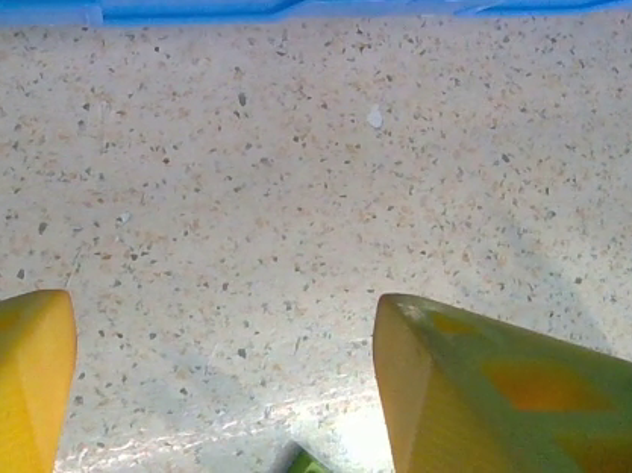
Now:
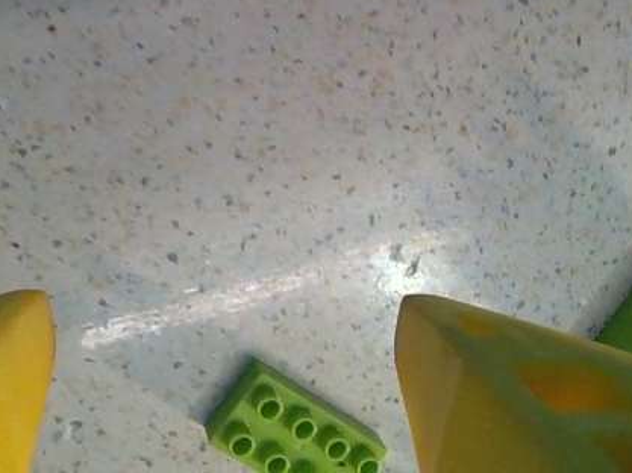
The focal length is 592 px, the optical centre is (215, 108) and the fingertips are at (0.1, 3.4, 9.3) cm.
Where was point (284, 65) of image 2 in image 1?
[333, 199]
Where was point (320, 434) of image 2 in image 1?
out of view
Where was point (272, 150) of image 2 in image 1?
[322, 266]
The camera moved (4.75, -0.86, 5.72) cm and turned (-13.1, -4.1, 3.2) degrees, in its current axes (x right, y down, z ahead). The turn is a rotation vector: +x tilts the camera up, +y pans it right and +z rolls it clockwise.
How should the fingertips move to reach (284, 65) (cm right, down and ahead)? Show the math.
Match in image 1: (333, 199)
Lens distortion: small
With the camera's turn undone = (333, 199) rotated by (13.1, 4.1, -3.2) degrees = (378, 55)
Parallax in x = 378 - 284 = 94 px
Pixels from centre = 378 - 215 = 163 px
Depth = (focal length × move right - pixels from centre × move ahead) / parallax = (592 × 4.75 - 163 × 5.72) / 94 = (2812 - 932.36) / 94 = 1879.64 / 94 = 20.0 cm
Right of the camera = (x - centre x) × depth / focal length = (284 - 215) × 20.0 / 592 = 2.3 cm
Down from the camera = (y - centre y) × depth / focal length = (65 - 108) × 20.0 / 592 = -1.5 cm
Offset = (right, down, depth) - fingertips = (2.3, -1.5, 20.0) - (0.1, 3.4, 9.3) = (2.2, -4.9, 10.7) cm
Would the fingertips close on that exact spot? no
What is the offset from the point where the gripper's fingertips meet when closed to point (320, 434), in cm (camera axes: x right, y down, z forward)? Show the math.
Match in image 1: out of view, so can't triangulate
Depth ≈ 21.2 cm
Right of the camera = (x - centre x) × depth / focal length = (320 - 215) × 21.2 / 592 = 3.8 cm
Down from the camera = (y - centre y) × depth / focal length = (434 - 108) × 21.2 / 592 = 11.7 cm
Offset = (right, down, depth) - fingertips = (3.8, 11.7, 21.2) - (0.1, 3.4, 9.3) = (3.7, 8.3, 11.9) cm
Would the fingertips close on that exact spot? no
